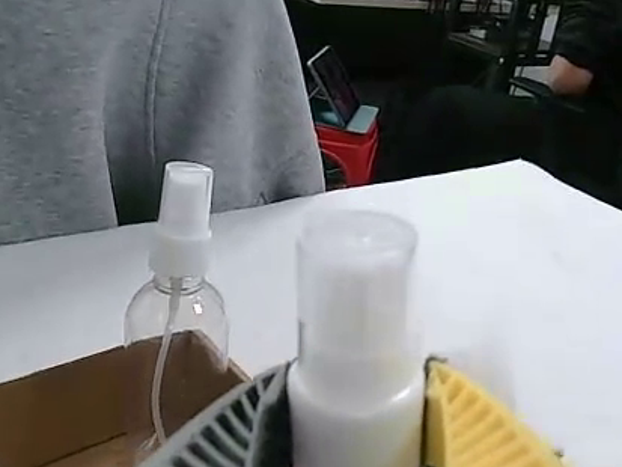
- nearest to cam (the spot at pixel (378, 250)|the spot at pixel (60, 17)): the spot at pixel (378, 250)
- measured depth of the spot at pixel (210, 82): 536mm
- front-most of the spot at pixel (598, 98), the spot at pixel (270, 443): the spot at pixel (270, 443)
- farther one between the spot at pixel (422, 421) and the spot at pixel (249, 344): the spot at pixel (249, 344)
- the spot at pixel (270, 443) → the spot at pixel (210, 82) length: 460mm
